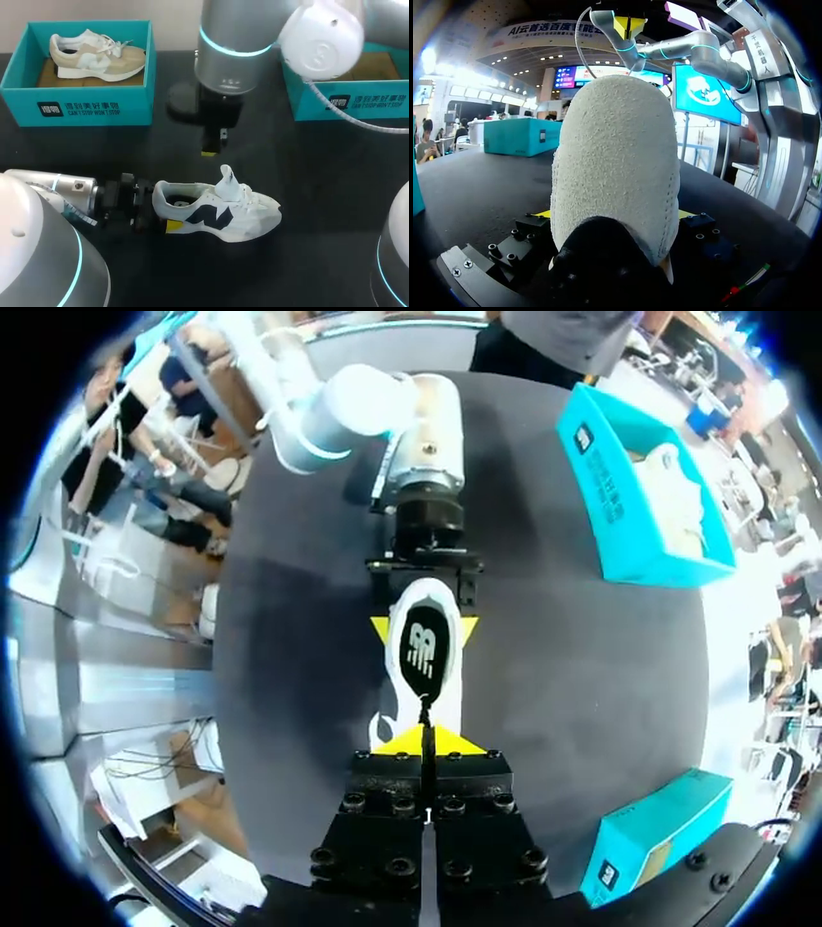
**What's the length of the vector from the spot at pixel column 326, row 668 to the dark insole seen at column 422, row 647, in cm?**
14.1 cm

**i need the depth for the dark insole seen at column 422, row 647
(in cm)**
30.6 cm

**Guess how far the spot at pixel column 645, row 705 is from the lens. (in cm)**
34.2 cm

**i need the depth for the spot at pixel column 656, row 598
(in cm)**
37.1 cm

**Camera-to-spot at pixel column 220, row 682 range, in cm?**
33.5 cm

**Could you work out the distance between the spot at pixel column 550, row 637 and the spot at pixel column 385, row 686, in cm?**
23.6 cm

